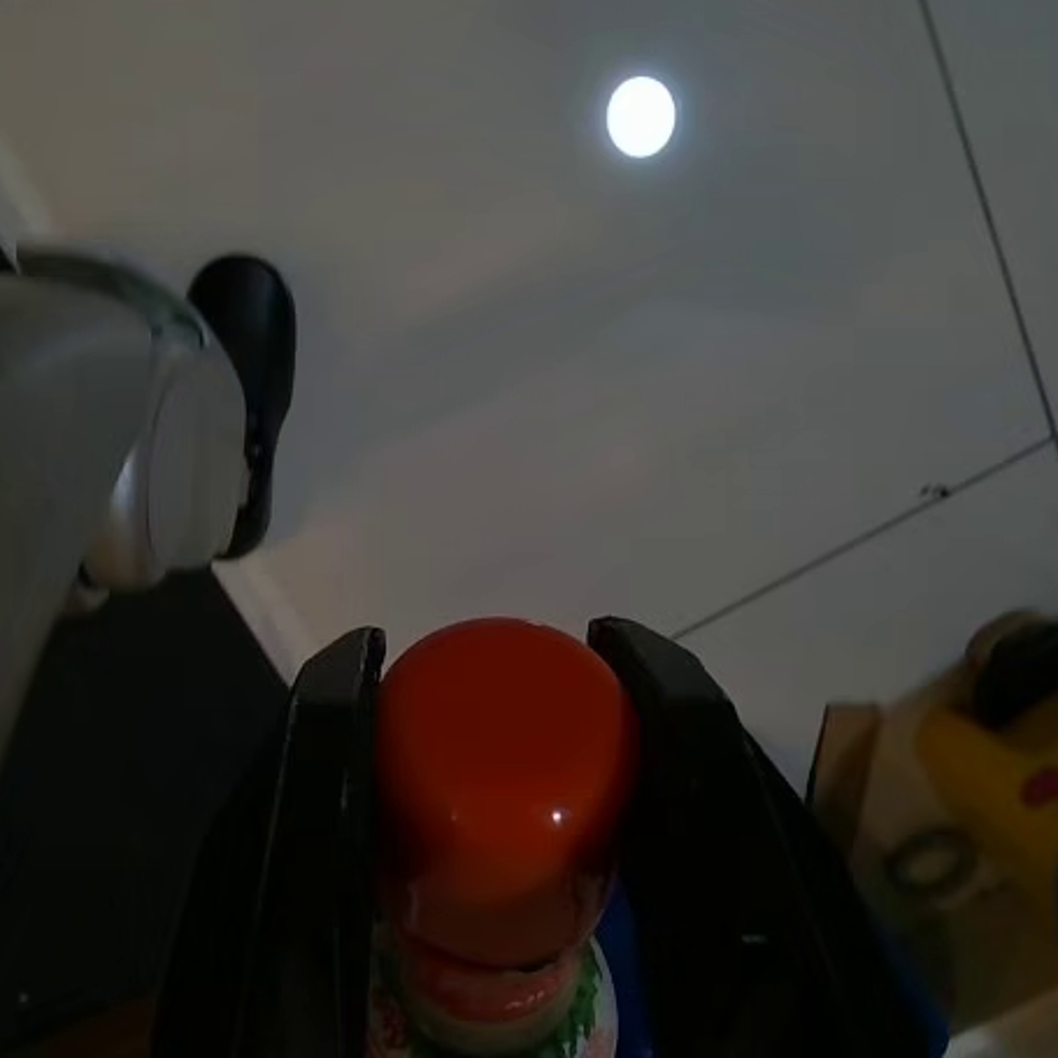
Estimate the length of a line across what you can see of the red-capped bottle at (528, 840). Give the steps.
Physical span ≈ 2.0 cm
Edge pixels: (385, 836), (615, 843)
Span in pixels = √((615 − 385)² + (843 − 836)²) = 230 px
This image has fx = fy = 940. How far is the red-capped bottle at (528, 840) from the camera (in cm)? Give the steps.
Distance = focal length × physical span / span in pixels = 940 × 2.0 / 230 = 8.2 cm
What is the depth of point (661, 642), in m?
0.093
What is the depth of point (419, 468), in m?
0.637
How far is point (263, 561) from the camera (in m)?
0.642
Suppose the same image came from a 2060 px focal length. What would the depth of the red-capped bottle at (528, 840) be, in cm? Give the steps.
Distance = focal length × physical span / span in pixels = 2060 × 2.0 / 230 = 17.9 cm
